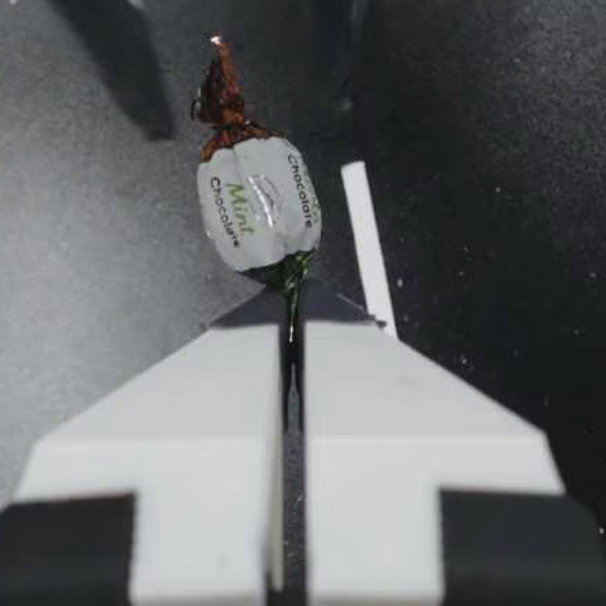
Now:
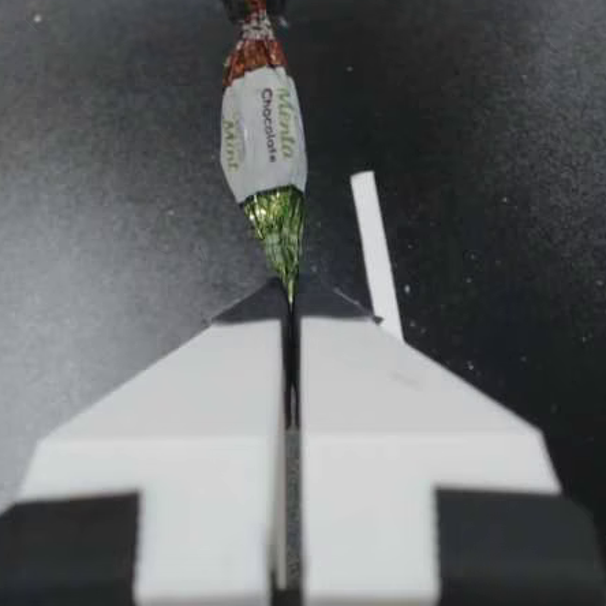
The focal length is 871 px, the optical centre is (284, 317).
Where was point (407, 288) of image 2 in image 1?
[400, 282]
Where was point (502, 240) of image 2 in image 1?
[495, 232]
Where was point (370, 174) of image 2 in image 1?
[361, 164]
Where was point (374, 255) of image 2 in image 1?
[366, 249]
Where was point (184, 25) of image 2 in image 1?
[166, 6]
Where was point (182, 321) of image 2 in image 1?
[174, 318]
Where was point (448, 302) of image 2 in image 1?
[441, 296]
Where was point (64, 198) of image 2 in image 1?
[50, 192]
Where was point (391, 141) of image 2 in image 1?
[381, 129]
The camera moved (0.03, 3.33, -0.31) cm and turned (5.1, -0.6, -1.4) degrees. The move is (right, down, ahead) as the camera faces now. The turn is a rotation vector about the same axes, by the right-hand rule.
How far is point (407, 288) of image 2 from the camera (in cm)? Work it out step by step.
Match in image 1: (400, 282)
Lens distortion: small
Without the rotation = (400, 282) rotated by (-5.1, 0.6, 1.4) degrees = (409, 363)
Shift in y = 363 - 288 = 75 px
Pixels from centre = 363 - 317 = 46 px
Depth = (focal length × move down - pixels from centre × move ahead) / shift = (871 × 3.33 - 46 × (-0.31)) / 75 = (2900.43 - (-14.26)) / 75 = 2914.69 / 75 = 38.9 cm
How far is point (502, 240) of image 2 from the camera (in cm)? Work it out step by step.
Match in image 1: (495, 232)
Lens distortion: small
Without the rotation = (495, 232) rotated by (-5.1, 0.6, 1.4) degrees = (505, 315)
Shift in y = 315 - 240 = 75 px
Pixels from centre = 315 - 317 = -2 px
Depth = (focal length × move down - pixels from centre × move ahead) / shift = (871 × 3.33 - (-2) × (-0.31)) / 75 = (2900.43 - 0.62) / 75 = 2899.81 / 75 = 38.7 cm
